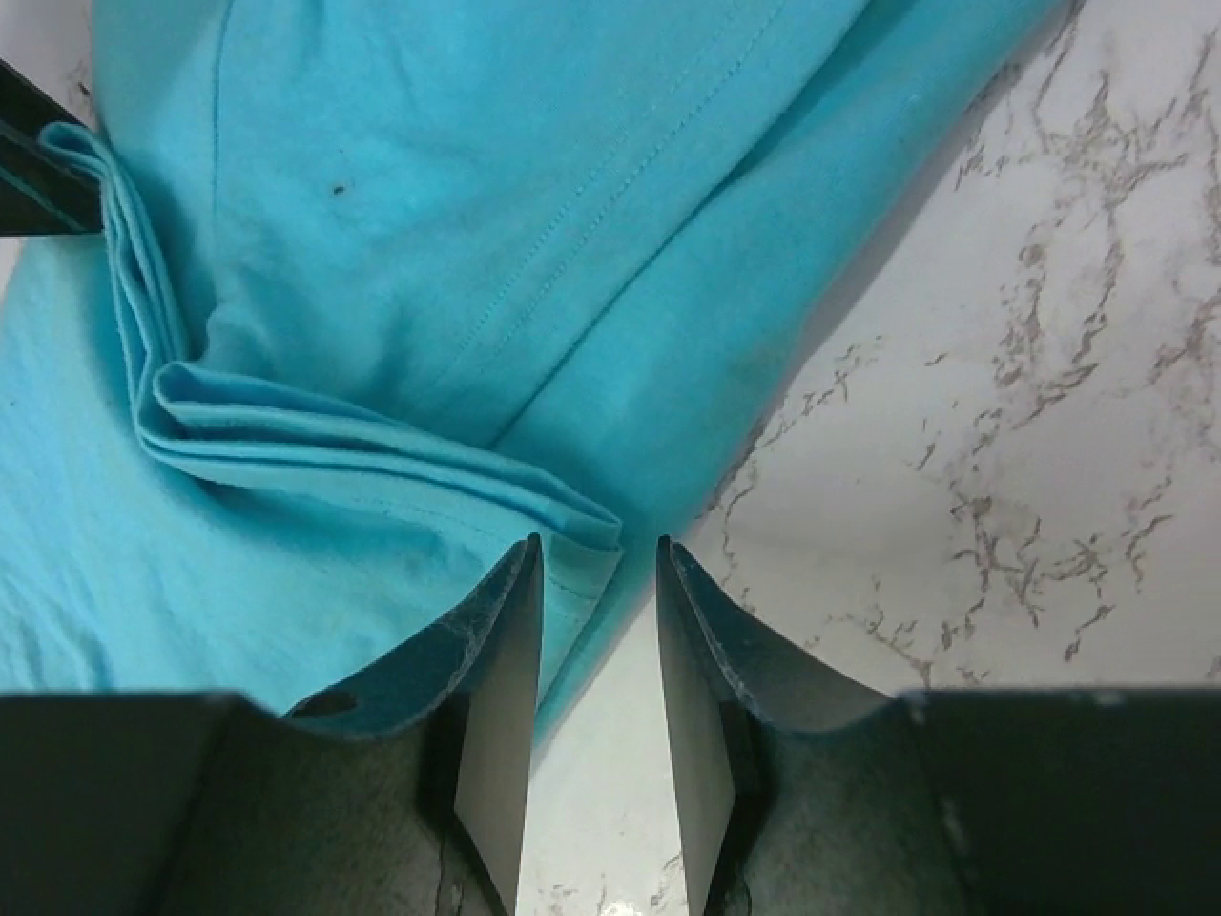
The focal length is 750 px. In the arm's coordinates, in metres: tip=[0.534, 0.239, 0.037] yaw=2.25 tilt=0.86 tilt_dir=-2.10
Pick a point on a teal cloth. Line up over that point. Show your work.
Teal cloth: at (455, 277)
Spot straight below the gripper: (618, 553)
Error right in the picture ≈ -0.035 m
Error up in the picture ≈ 0.060 m
Picture right, in the arm's axes = (cos(yaw), sin(yaw)) = (cos(2.25), sin(2.25)) = (-0.628, 0.778)
Picture up, in the arm's axes = (-sin(yaw), cos(yaw)) = (-0.778, -0.628)
Move = error right × picture right + error up × picture up = -0.035 × (-0.628, 0.778) + 0.060 × (-0.778, -0.628) = (-0.025, -0.065) m
New position = tip + move = (0.534, 0.239) + (-0.025, -0.065) = (0.509, 0.174) m
Length of the move = √((-0.025)² + (-0.065)²) = 0.070 m
Lined up before the move (within 0.02 m)? 0.070 ≥ 0.02, so no
